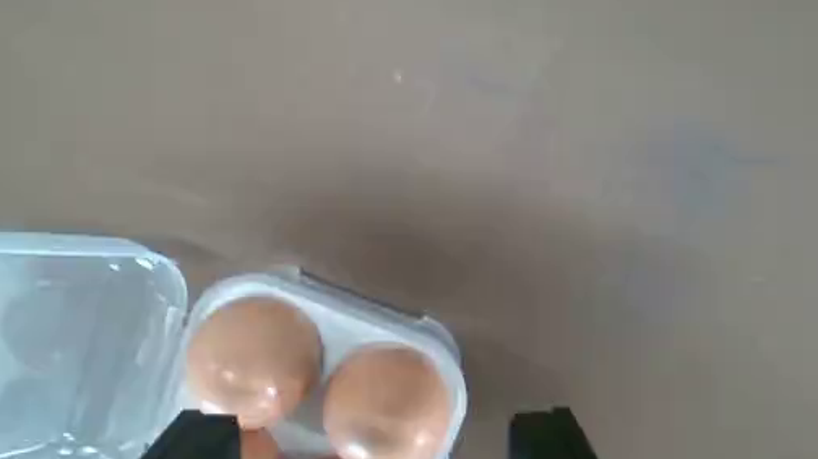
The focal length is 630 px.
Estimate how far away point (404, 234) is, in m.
0.25
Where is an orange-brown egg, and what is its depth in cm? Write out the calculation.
Pixel: (387, 404)
Edge pixels: (325, 398), (449, 422)
Size in pixels = √((449 - 325)² + (422 - 398)²) = 126 px
Physical size ≈ 4.3 cm
Depth = focal length × physical size / size in pixels = 630 × 4.3 / 126 = 21.5 cm
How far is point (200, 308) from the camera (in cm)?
22.0
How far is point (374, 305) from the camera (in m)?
0.24
